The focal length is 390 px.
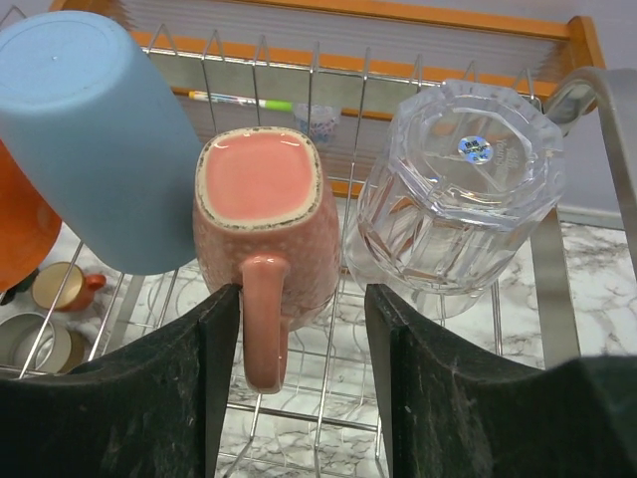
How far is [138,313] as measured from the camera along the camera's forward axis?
1.763 ft

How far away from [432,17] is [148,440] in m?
0.43

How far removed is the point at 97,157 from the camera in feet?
0.44

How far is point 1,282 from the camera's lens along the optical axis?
189 mm

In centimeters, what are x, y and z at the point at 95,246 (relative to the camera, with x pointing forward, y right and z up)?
(18.2, -10.5, -0.3)

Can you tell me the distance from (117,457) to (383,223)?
0.13 m

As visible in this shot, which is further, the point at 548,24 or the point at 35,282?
the point at 35,282

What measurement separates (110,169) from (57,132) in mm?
20

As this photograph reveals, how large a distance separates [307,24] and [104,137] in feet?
1.13

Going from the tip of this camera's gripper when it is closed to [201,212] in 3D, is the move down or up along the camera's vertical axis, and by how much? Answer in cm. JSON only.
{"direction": "up", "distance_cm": 2.7}

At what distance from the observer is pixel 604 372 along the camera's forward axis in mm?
33

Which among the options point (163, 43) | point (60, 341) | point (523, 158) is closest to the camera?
point (523, 158)

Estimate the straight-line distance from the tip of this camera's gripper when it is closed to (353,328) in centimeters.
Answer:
40.5

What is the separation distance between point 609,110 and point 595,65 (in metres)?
0.22

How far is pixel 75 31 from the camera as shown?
13.4 centimetres

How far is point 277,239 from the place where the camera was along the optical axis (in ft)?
0.39

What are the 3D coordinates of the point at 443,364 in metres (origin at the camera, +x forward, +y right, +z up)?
(0.070, 0.022, -0.022)

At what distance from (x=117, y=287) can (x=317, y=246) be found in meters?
0.49

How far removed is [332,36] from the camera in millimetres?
418

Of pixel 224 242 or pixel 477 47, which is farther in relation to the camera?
pixel 477 47

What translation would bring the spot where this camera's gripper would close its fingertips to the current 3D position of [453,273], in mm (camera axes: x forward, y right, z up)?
(20, 64, 4)

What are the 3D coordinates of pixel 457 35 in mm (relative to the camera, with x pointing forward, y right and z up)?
(396, 140, 209)

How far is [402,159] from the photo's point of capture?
0.14m

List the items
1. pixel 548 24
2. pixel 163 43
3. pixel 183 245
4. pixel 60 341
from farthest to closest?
pixel 60 341
pixel 548 24
pixel 163 43
pixel 183 245

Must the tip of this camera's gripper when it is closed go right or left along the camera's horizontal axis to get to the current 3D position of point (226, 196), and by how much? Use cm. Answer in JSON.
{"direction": "left", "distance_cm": 2.2}

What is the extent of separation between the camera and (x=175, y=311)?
540 mm
